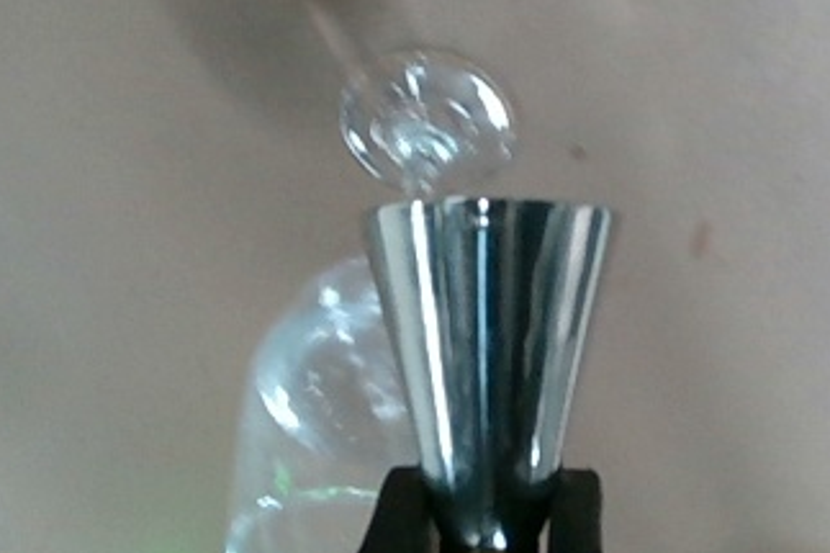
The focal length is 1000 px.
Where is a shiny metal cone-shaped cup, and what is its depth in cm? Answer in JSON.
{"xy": [484, 276], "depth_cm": 15.7}
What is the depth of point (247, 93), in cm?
39.6
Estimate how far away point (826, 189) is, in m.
0.424
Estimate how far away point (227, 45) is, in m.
0.381
